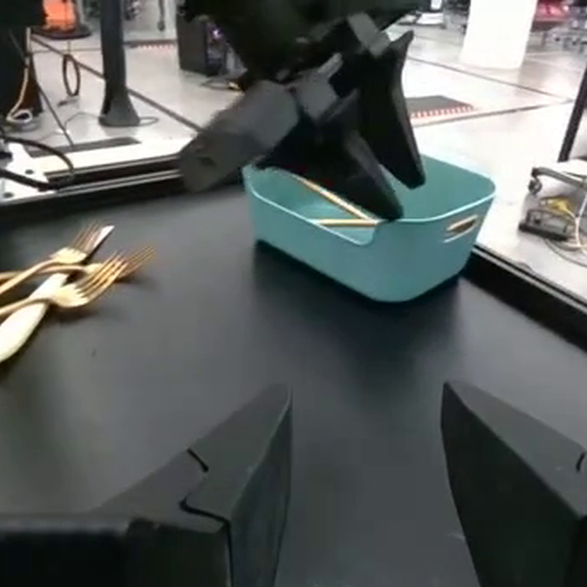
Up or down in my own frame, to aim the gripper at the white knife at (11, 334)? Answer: down
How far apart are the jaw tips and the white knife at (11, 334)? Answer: about 33.5 centimeters
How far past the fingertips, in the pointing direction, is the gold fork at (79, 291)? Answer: about 29.8 centimeters
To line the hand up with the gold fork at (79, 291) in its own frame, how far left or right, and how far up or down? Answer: left by 18.8 centimeters / down by 7.7 centimeters
